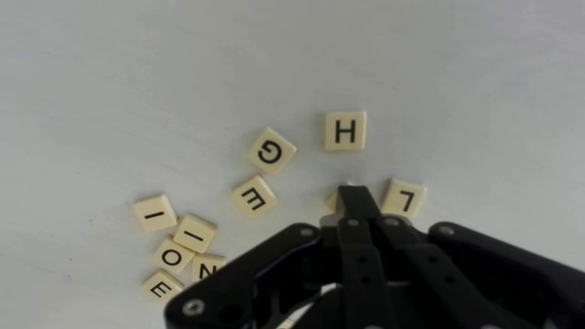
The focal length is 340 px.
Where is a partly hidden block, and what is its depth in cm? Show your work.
Pixel: (405, 194)
Edge pixels: (385, 195), (421, 204)
Size in the image = √((421 − 385)² + (204 − 195)²) = 37 px
Physical size ≈ 2.0 cm
Depth = focal length × physical size ÷ size in the image = 340 × 2.0 ÷ 37 = 18.4 cm
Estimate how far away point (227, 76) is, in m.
0.152
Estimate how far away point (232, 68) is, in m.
0.150
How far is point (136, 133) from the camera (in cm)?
16.4
